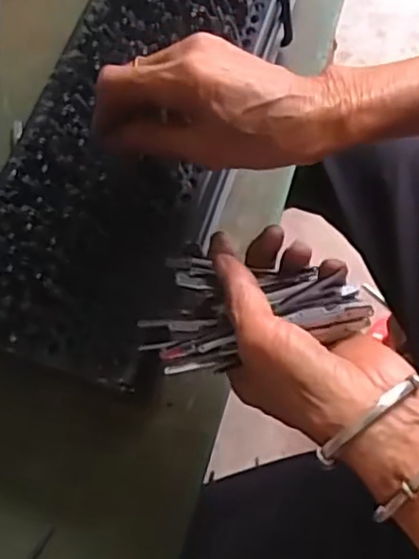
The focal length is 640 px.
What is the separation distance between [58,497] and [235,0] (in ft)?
1.159

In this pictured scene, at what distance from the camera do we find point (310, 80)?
1.116 ft

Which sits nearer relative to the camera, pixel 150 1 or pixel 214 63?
pixel 214 63

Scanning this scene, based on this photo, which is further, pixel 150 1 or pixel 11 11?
pixel 11 11

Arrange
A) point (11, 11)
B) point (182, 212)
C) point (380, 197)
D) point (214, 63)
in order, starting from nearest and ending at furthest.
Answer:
point (214, 63), point (182, 212), point (380, 197), point (11, 11)

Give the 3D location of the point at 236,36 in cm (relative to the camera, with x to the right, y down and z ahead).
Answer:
(2.0, -17.5, 44.2)

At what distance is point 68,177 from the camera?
0.410 metres

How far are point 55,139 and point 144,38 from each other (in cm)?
9.4

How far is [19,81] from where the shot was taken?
550mm

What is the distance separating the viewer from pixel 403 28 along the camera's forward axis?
1.249 m

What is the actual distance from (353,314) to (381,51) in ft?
3.468

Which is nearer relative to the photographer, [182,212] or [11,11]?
[182,212]

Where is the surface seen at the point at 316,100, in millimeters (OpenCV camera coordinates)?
(57, -95, 329)

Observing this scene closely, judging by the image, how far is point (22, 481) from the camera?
436 millimetres

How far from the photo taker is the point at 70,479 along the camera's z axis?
0.436 m

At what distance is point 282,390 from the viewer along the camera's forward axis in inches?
12.04

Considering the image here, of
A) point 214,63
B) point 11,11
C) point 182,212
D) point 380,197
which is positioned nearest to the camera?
point 214,63

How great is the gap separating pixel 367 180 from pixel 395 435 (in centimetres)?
27.7

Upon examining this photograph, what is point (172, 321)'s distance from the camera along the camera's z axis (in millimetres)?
369

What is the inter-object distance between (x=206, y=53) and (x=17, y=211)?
16.7 cm

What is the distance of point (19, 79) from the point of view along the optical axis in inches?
21.67

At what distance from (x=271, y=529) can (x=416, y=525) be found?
0.275 meters

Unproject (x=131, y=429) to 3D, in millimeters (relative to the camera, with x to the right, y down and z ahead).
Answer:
(-50, 96, 443)
